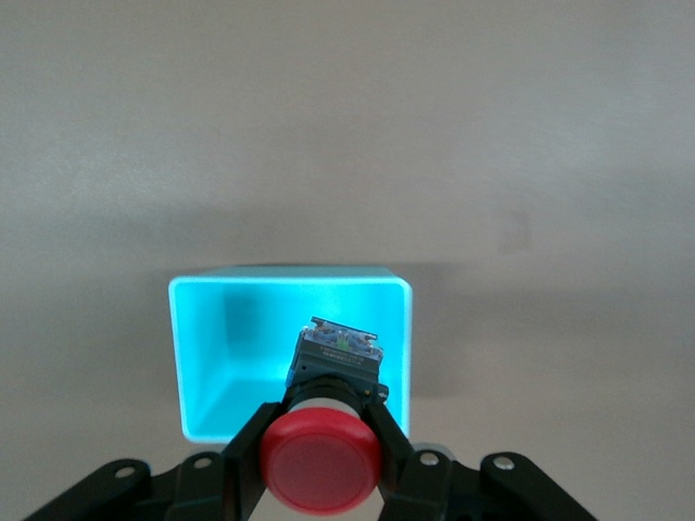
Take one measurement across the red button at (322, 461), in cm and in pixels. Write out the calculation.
Real size ≈ 3.5 cm
Endpoints: (260, 461), (380, 461)
Apparent size = 380 - 260 = 120 px
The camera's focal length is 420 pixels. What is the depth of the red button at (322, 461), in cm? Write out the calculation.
Distance = focal length × real size / apparent size = 420 × 3.5 / 120 = 12.2 cm
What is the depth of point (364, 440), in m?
0.119
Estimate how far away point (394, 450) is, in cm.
12.0
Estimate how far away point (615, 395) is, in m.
0.328
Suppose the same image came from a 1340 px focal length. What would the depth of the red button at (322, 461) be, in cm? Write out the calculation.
Distance = focal length × real size / apparent size = 1340 × 3.5 / 120 = 39.1 cm
